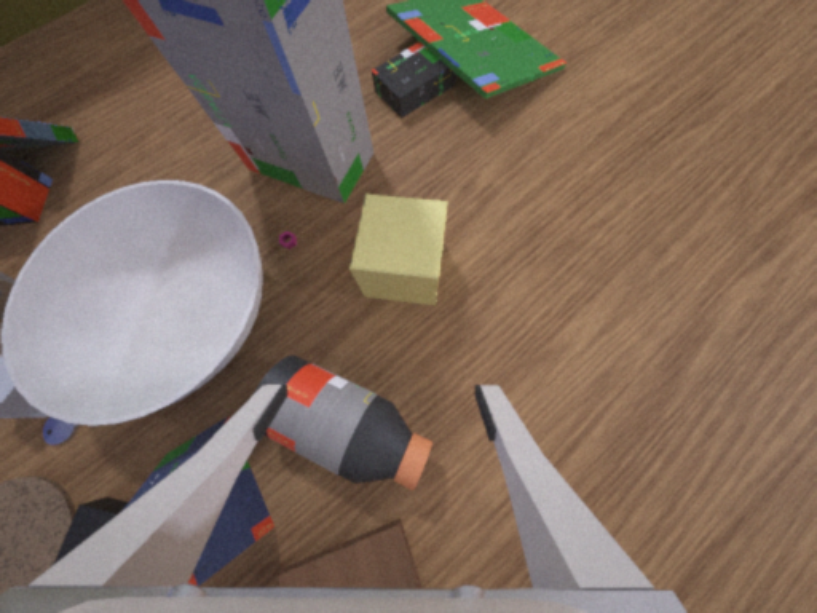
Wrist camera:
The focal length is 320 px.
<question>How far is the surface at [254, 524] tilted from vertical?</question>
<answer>Approx. 0 deg.</answer>
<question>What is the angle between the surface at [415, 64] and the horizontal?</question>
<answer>Approx. 0 deg.</answer>
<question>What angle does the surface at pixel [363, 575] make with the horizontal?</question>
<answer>Approx. 0 deg.</answer>
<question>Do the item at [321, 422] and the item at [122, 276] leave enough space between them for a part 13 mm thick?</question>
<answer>Yes.</answer>
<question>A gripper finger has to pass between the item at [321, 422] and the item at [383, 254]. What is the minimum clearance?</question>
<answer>Approx. 65 mm.</answer>
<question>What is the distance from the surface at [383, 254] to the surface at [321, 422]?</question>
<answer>Approx. 110 mm.</answer>
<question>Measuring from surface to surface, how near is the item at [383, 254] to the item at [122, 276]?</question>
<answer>Approx. 61 mm.</answer>
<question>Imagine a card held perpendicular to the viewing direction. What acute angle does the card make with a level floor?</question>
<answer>Approx. 18 deg.</answer>
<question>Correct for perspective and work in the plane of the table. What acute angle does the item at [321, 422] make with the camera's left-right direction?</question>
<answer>Approx. 24 deg.</answer>
